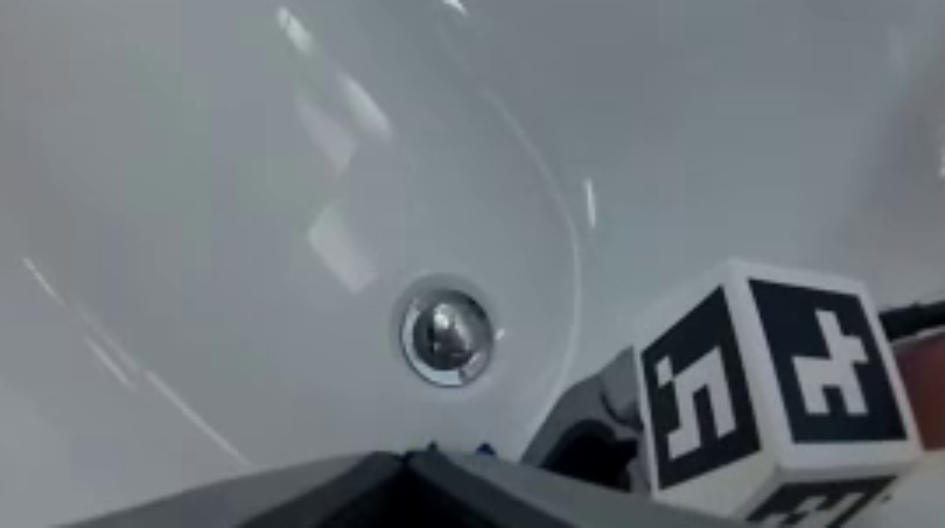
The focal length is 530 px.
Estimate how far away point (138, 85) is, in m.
0.355
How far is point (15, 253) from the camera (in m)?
0.307
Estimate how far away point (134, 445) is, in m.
0.300
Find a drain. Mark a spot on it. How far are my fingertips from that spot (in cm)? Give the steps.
Where the fingertips would meet: at (442, 450), depth ≈ 11.0 cm
Drain: at (446, 337), depth ≈ 36.9 cm
Ahead = object depth − fingertip depth = 36.9 − 11.0 = 25.9 cm
Right of the fingertips ≈ 2.0 cm
Down from the fingertips ≈ 3.9 cm
Straight-line distance = √(ahead² + right² + down²) = √(25.9² + 2.0² + 3.9²) = 26.3 cm
